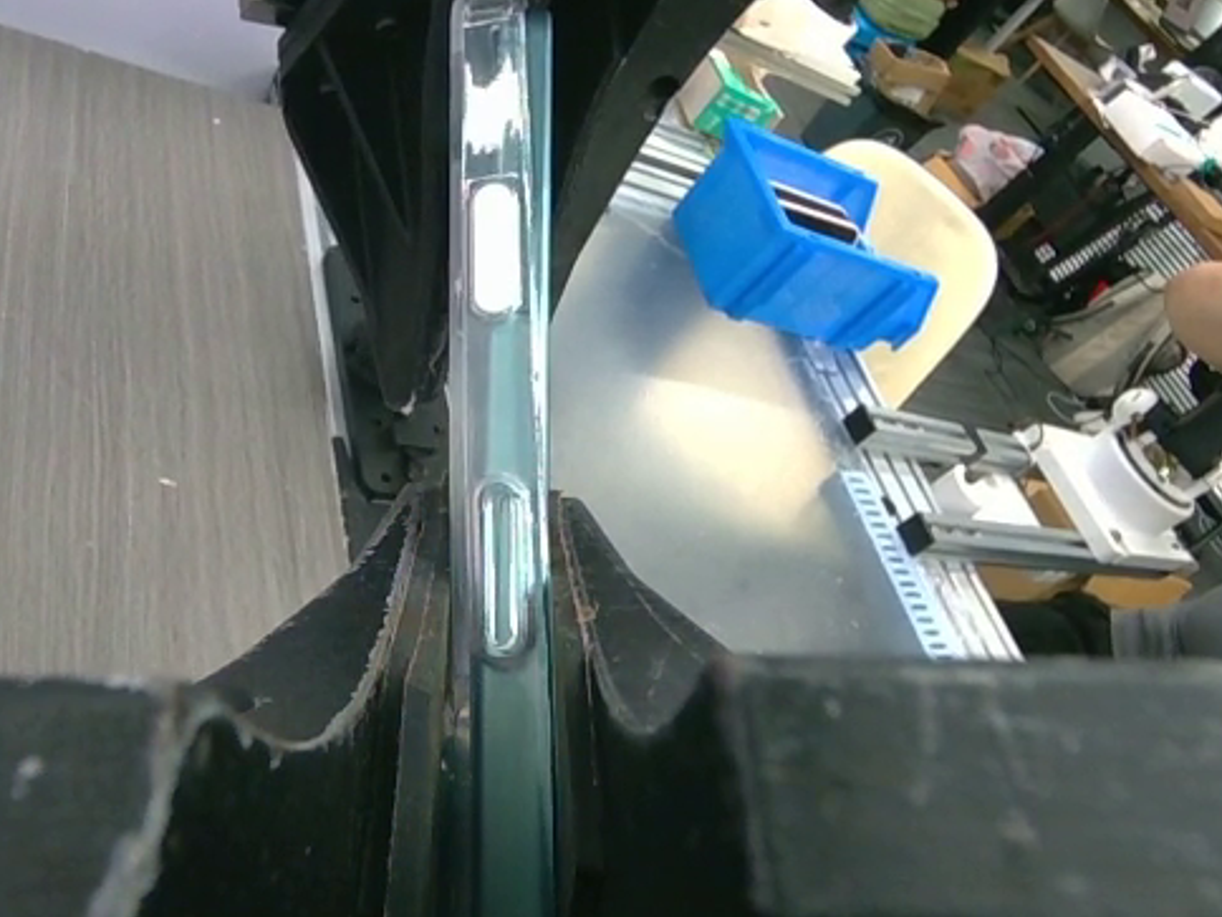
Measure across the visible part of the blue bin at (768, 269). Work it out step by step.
Actual span ≈ 24.7 cm
Edges: (687, 197), (931, 301)
Span in pixels = √((931 - 687)² + (301 - 197)²) = 265 px
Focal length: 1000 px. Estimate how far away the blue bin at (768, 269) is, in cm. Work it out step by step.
Distance from the camera = focal length × actual span / span in pixels = 1000 × 24.7 / 265 = 93.2 cm
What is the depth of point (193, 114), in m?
0.70
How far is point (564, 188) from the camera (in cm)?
20.4
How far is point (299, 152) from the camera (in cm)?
21.8
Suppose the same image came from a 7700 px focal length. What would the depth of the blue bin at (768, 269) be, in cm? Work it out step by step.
Distance from the camera = focal length × actual span / span in pixels = 7700 × 24.7 / 265 = 717.7 cm
